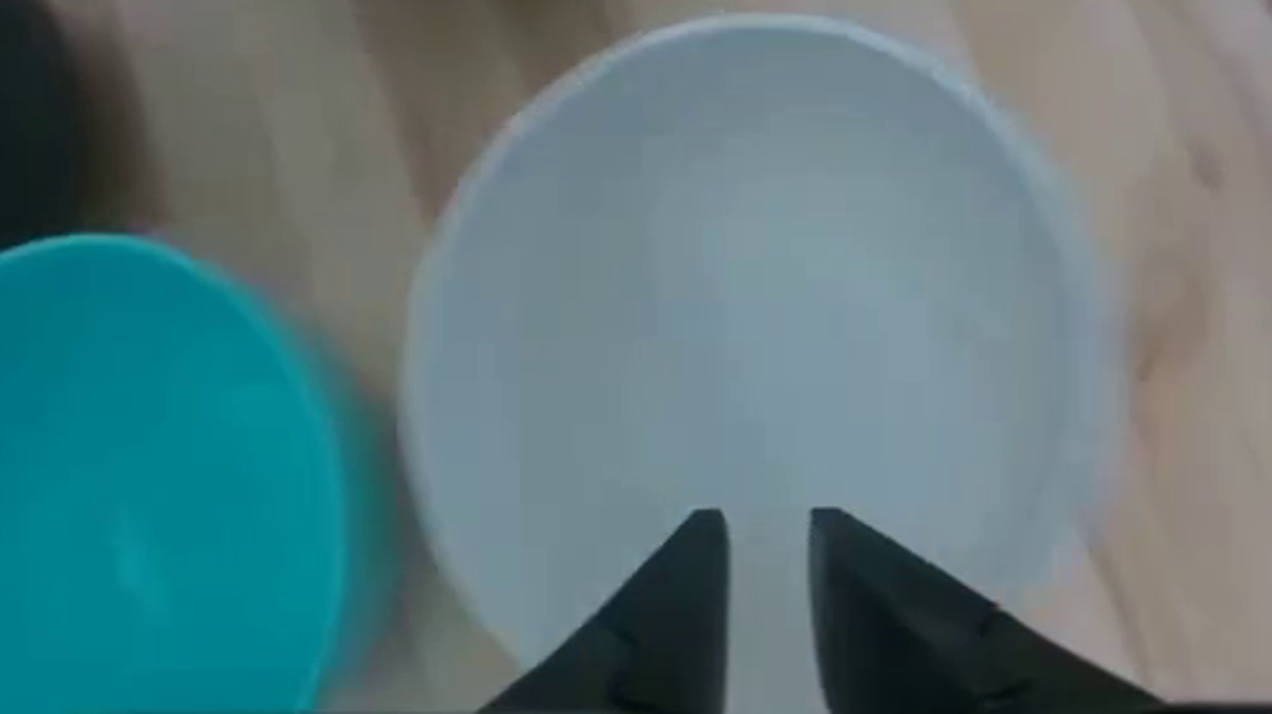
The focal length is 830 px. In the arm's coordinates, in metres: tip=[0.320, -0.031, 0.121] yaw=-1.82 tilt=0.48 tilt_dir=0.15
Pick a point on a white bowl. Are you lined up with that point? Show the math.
White bowl: at (761, 313)
Where the gripper would land: (816, 496)
Error right in the picture: about -0.015 m
Error up in the picture: about 0.051 m
Picture right, in the arm's axes = (cos(yaw), sin(yaw)) = (cos(-1.82), sin(-1.82)) = (-0.247, -0.969)
Picture up, in the arm's axes = (-sin(yaw), cos(yaw)) = (0.969, -0.247)
Move = error right * picture right + error up * picture up = -0.015 * (-0.247, -0.969) + 0.051 * (0.969, -0.247) = (0.053, 0.002) m
New position = tip + move = (0.320, -0.031) + (0.053, 0.002) = (0.373, -0.029) m
Length of the move = sqrt(0.053^2 + 0.002^2) = 0.053 m
Lined up (within 0.02 m)? 0.053 >= 0.02, so no
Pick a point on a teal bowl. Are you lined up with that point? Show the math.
Teal bowl: at (129, 556)
Where the gripper would land: (816, 496)
Error right in the picture: about -0.222 m
Error up in the picture: about -0.023 m
Picture right, in the arm's axes = (cos(yaw), sin(yaw)) = (cos(-1.82), sin(-1.82)) = (-0.247, -0.969)
Picture up, in the arm's axes = (-sin(yaw), cos(yaw)) = (0.969, -0.247)
Move = error right * picture right + error up * picture up = -0.222 * (-0.247, -0.969) + (-0.023) * (0.969, -0.247) = (0.033, 0.221) m
New position = tip + move = (0.320, -0.031) + (0.033, 0.221) = (0.353, 0.190) m
Length of the move = sqrt(0.033^2 + 0.221^2) = 0.223 m
Lined up (within 0.02 m)? 0.223 >= 0.02, so no
